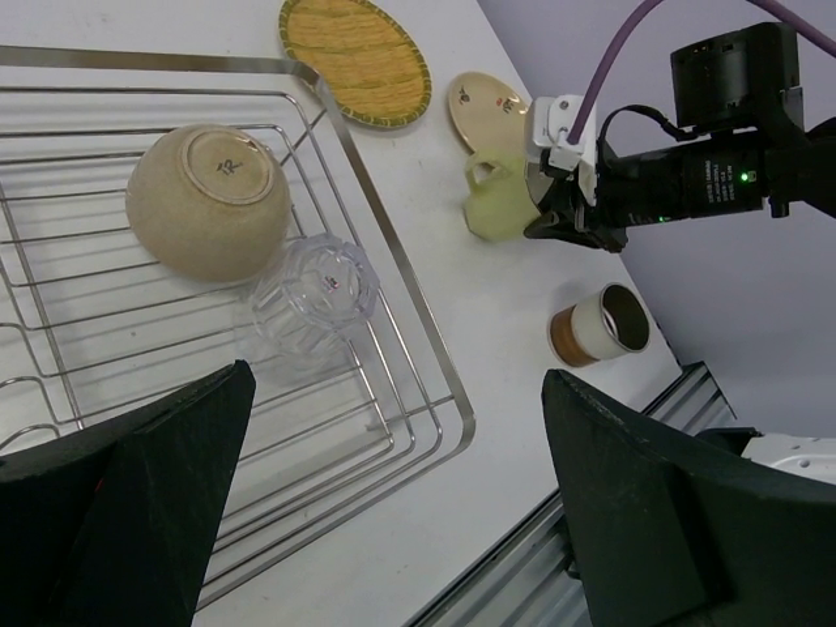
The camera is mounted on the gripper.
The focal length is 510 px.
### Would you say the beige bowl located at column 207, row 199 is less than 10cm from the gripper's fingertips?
no

